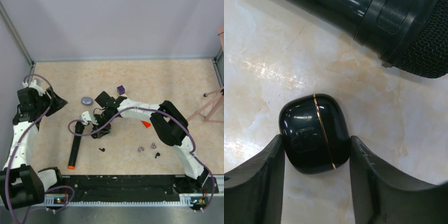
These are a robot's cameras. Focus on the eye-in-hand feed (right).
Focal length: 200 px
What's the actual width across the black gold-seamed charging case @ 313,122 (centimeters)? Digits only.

4.3

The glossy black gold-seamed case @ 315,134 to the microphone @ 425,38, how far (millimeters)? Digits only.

81

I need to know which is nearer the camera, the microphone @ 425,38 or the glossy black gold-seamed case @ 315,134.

microphone

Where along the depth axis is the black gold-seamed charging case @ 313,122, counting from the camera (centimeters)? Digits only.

12.8

